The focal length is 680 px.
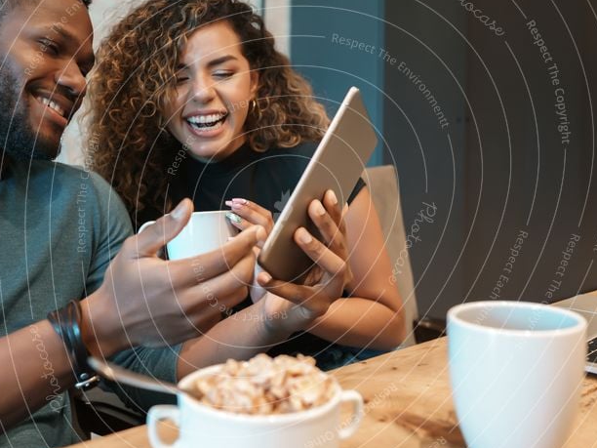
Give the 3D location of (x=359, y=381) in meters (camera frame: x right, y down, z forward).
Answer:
(0.03, 0.09, 0.37)

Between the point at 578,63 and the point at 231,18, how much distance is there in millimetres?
838

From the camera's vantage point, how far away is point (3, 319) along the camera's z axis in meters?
0.46

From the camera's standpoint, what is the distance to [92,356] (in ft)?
1.22

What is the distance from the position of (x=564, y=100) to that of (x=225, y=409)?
1.18 m

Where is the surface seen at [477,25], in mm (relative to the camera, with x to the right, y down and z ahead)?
(287, -318, 1116)

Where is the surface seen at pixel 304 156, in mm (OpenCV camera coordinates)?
(6, -63, 648)

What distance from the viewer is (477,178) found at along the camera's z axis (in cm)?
114

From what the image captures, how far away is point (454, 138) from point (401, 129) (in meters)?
0.14

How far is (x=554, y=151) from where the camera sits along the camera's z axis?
4.39 feet

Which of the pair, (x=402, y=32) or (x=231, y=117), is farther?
(x=402, y=32)

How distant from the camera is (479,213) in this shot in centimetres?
122

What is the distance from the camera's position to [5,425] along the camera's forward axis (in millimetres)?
384

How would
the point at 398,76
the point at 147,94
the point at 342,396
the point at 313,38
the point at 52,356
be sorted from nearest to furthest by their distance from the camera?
the point at 342,396
the point at 52,356
the point at 147,94
the point at 313,38
the point at 398,76

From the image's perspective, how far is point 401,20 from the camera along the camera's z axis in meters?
0.88

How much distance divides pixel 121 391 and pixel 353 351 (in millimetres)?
226

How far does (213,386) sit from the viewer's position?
0.85 ft

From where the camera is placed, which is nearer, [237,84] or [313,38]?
[237,84]

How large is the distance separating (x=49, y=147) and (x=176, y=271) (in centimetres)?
16

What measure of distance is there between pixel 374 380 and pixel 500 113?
0.94m

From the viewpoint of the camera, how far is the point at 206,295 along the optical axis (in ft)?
1.27

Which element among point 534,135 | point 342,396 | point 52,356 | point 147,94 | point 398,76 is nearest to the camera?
point 342,396

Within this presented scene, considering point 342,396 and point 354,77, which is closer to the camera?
point 342,396
